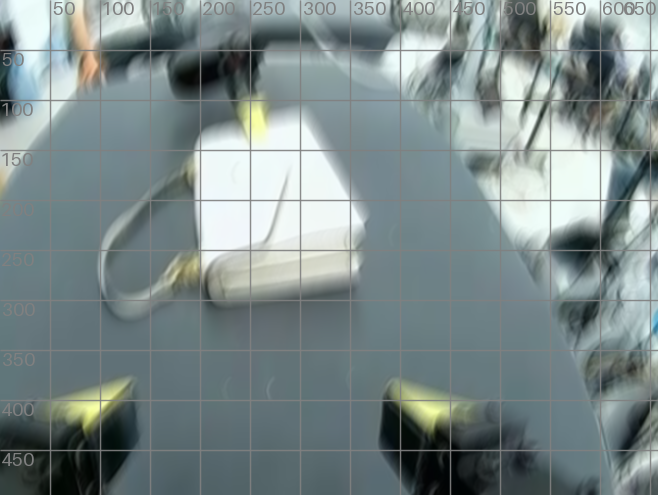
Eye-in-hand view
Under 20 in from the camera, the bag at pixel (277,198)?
yes
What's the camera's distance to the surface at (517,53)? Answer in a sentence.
That's 166.8 in.
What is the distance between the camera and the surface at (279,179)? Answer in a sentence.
It's 12.7 in away.
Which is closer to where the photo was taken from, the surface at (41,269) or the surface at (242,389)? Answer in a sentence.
That's the surface at (242,389).
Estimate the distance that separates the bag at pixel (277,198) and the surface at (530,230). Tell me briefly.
About 69.0 in apart.
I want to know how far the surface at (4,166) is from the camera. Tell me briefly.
Around 65.1 in.
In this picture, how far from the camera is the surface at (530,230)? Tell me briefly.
Depth: 65.3 in.
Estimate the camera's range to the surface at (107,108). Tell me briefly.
Estimated at 20.7 in.
